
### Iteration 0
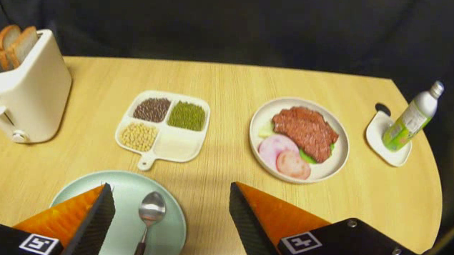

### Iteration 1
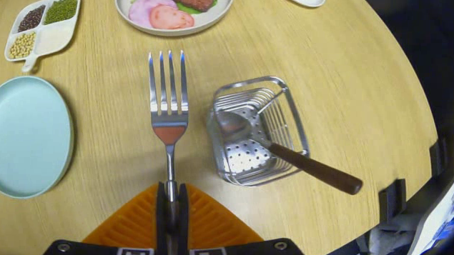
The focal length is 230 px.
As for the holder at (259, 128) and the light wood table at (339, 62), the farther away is the light wood table.
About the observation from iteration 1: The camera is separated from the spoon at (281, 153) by 0.197 m.
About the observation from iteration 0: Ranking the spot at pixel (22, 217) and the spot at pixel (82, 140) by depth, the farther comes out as the spot at pixel (82, 140).
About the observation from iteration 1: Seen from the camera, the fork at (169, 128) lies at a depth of 0.150 m.
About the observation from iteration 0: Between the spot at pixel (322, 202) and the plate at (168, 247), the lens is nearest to the plate at (168, 247).
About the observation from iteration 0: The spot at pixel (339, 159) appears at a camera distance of 0.408 m.
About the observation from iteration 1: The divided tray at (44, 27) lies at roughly 0.280 m from the camera.
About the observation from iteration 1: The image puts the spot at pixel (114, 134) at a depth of 0.279 m.
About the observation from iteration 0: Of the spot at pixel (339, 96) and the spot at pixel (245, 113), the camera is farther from the spot at pixel (339, 96).
